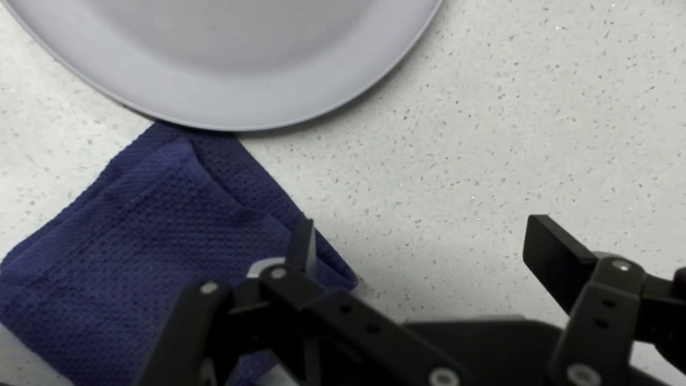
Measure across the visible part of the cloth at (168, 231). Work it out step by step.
True span ~ 18.4 cm
Endpoints: (31, 349), (253, 159)
Apparent span = sqrt((253 - 31)**2 + (349 - 159)**2) = 292 px
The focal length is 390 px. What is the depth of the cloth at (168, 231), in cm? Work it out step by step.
Distance = focal length * true span / apparent span = 390 * 18.4 / 292 = 24.6 cm
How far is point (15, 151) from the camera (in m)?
0.240
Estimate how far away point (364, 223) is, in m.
0.277
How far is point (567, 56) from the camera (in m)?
0.255
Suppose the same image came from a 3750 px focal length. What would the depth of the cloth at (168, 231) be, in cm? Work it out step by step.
Distance = focal length * true span / apparent span = 3750 * 18.4 / 292 = 236.3 cm
